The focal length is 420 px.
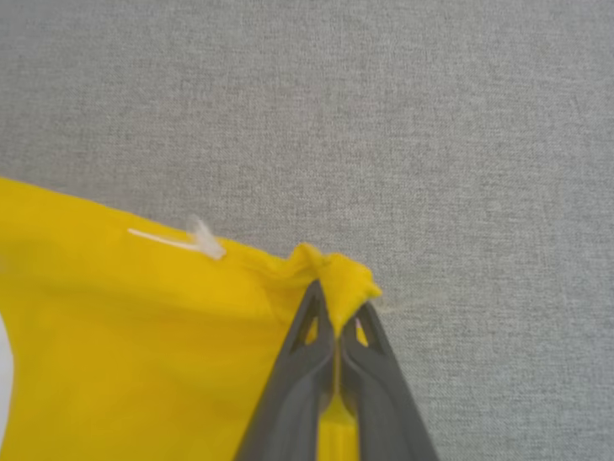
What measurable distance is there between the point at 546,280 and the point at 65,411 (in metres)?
0.190

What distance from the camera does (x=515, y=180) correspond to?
0.178m

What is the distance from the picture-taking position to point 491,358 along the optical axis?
0.156 meters

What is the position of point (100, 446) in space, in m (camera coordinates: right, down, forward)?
(-0.072, 0.075, 0.143)

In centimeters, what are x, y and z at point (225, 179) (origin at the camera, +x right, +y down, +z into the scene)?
(-3.4, -2.1, 17.8)

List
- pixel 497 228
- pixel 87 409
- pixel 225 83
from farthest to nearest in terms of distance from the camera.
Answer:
pixel 225 83 → pixel 497 228 → pixel 87 409

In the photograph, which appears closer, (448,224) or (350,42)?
(448,224)

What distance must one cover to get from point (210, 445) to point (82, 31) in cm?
19.7

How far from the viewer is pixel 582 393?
5.99 inches

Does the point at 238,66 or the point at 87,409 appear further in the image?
the point at 238,66

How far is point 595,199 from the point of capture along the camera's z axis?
17.6 centimetres

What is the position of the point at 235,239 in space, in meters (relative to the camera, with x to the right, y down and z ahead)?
(-0.029, 0.004, 0.168)

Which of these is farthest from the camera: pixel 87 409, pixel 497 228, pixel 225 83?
pixel 225 83

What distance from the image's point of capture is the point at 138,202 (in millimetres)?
175

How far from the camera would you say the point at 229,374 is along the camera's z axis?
14.2 cm

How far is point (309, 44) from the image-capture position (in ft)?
0.664

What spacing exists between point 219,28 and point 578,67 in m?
0.175

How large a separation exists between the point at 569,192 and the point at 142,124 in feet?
0.619

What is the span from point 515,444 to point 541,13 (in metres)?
0.206

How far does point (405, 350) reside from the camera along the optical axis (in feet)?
0.512

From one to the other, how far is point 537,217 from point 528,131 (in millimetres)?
42

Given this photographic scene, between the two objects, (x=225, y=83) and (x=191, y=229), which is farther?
(x=225, y=83)

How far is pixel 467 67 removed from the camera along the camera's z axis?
0.199m
